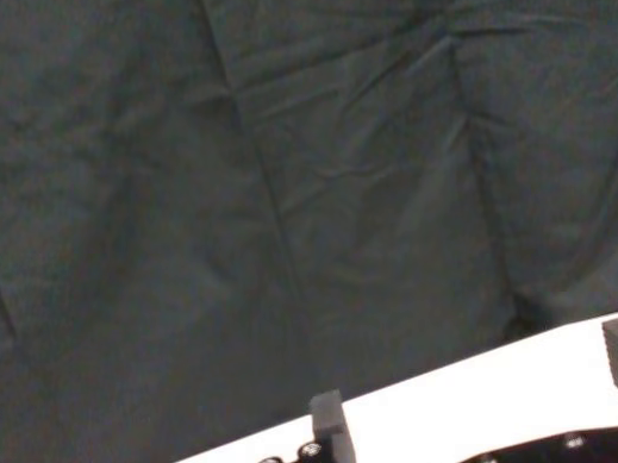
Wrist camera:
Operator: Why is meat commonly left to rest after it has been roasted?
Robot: Resting helps the meat retain its juices when it is carved.
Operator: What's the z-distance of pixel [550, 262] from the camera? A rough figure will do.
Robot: 59 cm
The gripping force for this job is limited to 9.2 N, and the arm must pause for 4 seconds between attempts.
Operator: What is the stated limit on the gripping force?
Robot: The gripping force is limited to 9.2 N.
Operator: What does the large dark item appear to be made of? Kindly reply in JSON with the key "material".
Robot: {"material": "fabric"}
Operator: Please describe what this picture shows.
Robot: A dark, creased expanse fills most of the view above a bright white surface, with parts of a gripper visible along the bottom edge.
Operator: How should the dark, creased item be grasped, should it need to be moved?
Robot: Pinch a fold gently.
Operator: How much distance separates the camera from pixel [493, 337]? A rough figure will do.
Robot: 60 cm
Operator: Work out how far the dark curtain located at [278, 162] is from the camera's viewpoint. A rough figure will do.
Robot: 52 cm
